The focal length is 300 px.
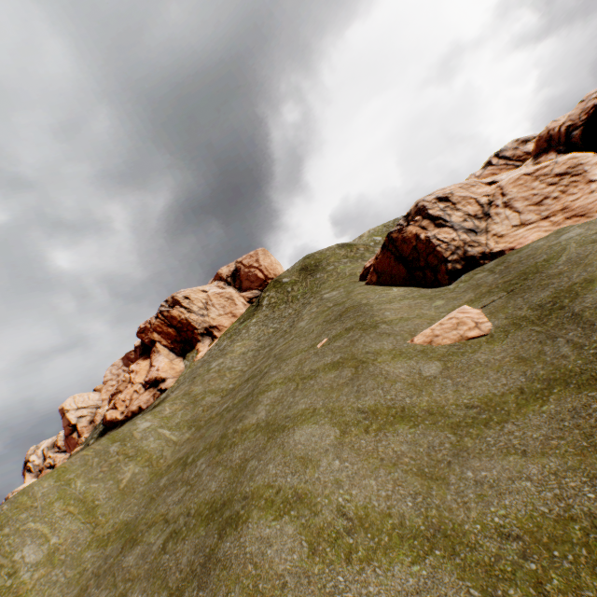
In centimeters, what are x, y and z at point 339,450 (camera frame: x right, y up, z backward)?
(116, -433, -852)

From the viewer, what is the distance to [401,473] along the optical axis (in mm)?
7148

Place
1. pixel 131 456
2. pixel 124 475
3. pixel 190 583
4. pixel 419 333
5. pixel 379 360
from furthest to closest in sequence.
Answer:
1. pixel 131 456
2. pixel 124 475
3. pixel 419 333
4. pixel 379 360
5. pixel 190 583

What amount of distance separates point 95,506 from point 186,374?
77.7ft

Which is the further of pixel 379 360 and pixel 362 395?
pixel 379 360

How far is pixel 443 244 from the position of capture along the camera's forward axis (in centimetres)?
1820

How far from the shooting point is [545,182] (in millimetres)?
16469

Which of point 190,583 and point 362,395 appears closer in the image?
point 190,583

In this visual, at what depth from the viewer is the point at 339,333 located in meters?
17.1

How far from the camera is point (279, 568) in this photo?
6.08 metres

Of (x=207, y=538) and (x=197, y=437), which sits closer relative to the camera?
(x=207, y=538)

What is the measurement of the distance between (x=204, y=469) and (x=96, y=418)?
4507 centimetres

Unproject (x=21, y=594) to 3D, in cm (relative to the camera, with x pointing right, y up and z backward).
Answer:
(-1017, -1089, -1098)

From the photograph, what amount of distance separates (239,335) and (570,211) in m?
31.5

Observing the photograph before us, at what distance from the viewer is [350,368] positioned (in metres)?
12.5

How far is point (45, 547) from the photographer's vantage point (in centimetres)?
1262

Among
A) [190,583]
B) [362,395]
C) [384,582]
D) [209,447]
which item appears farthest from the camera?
[209,447]

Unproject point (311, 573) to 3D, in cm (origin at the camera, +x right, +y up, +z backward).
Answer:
(24, -534, -580)

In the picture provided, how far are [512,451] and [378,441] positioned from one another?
10.4 feet

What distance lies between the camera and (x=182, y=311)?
47031mm

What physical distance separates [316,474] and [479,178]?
4241 cm

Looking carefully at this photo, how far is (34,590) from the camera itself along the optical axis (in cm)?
1112

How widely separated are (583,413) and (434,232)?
15.7m
